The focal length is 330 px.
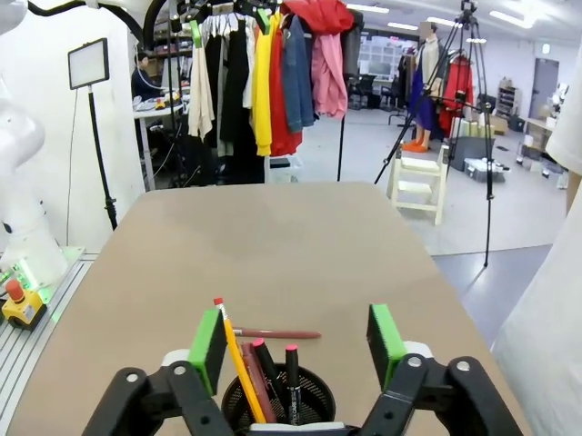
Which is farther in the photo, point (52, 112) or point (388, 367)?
point (52, 112)

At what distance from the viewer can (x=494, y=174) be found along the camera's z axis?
366.7 centimetres

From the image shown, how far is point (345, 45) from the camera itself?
1647mm

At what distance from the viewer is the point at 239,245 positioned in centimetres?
58.1

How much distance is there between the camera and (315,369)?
1.167 feet

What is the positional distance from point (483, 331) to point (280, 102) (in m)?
1.667

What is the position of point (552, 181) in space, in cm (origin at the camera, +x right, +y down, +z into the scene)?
(372.5, -63.3, 364.4)

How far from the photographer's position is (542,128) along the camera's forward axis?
3.929 meters

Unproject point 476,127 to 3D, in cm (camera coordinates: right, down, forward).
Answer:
(230.6, -121.8, 354.2)

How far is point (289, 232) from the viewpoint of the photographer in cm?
62.2

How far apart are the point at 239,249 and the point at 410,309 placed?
0.984 ft

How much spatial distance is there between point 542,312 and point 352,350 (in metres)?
0.268

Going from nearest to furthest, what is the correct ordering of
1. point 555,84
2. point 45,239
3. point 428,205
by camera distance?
1. point 45,239
2. point 428,205
3. point 555,84

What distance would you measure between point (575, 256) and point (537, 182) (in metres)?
4.478

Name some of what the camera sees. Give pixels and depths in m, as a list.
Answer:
- yellow-orange pencil (238, 363): 0.231 m

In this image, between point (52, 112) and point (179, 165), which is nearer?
point (52, 112)

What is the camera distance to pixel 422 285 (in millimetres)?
478

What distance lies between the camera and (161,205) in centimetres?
71.7
